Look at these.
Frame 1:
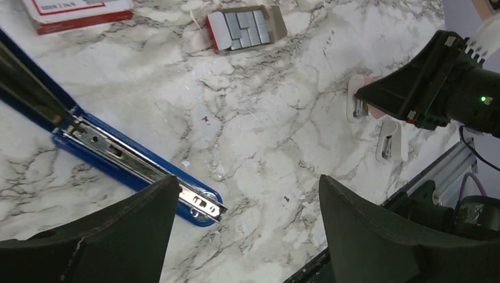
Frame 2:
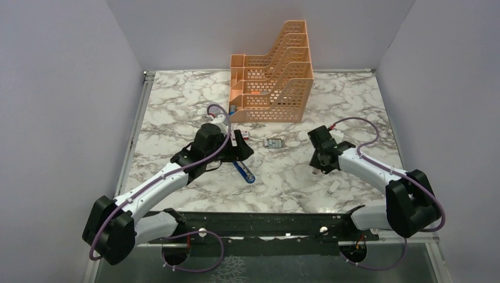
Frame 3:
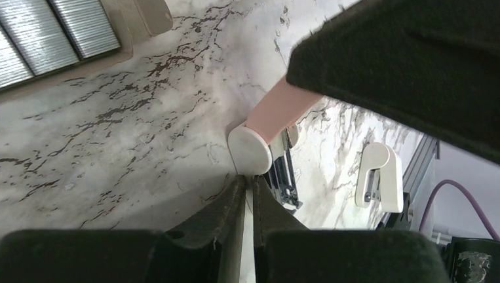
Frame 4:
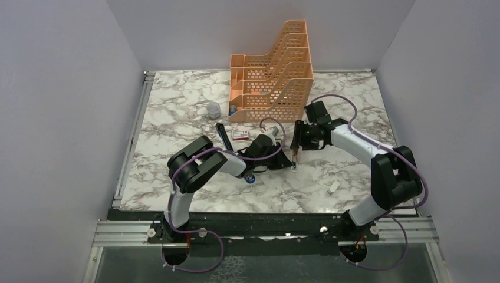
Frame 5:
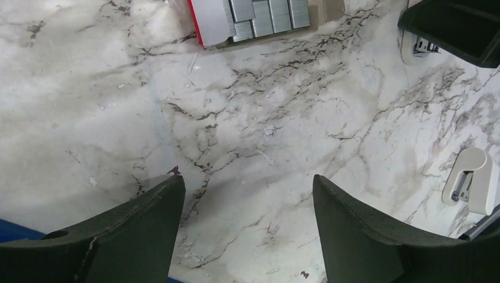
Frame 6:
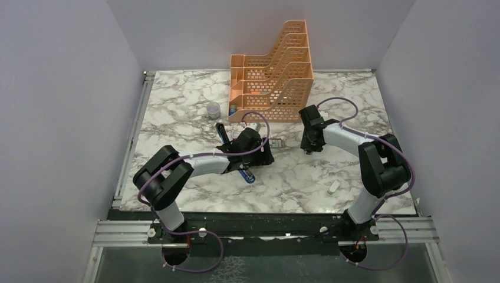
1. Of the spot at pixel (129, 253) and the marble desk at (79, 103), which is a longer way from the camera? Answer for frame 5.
My answer is the marble desk at (79, 103).
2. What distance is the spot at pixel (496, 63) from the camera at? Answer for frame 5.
It's roughly 157 millimeters from the lens.
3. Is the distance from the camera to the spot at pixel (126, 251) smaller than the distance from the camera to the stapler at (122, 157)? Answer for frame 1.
yes
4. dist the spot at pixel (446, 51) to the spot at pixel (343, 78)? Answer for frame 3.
Looks like 26 millimeters.
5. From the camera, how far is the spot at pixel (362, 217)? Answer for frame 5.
88 millimeters, roughly.
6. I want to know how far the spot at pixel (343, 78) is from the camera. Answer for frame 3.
83 millimeters.
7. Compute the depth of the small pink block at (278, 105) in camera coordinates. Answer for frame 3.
I'd estimate 120 millimeters.
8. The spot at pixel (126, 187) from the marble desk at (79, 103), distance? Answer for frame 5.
About 45 millimeters.
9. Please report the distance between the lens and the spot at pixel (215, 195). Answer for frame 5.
Roughly 169 millimeters from the viewpoint.
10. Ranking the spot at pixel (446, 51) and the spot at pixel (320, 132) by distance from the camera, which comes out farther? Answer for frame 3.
Probably the spot at pixel (320, 132).
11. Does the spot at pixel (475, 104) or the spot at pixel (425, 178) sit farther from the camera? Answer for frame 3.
The spot at pixel (425, 178), I'd say.
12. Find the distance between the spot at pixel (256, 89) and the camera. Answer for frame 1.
That's 312 millimeters.
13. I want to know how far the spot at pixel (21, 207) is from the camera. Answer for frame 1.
Roughly 201 millimeters.
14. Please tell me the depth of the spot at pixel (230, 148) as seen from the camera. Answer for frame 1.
That's 293 millimeters.
